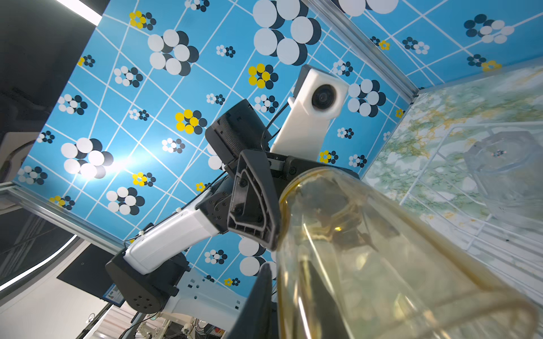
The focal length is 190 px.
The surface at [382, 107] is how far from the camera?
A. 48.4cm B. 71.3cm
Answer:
B
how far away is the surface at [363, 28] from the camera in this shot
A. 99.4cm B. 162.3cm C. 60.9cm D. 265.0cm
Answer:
C
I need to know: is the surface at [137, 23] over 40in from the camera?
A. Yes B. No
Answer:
B
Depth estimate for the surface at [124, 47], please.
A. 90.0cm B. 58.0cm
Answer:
B
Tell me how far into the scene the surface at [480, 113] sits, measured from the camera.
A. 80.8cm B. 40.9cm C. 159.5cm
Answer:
B
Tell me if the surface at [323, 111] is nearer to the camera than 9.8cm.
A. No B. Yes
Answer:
A
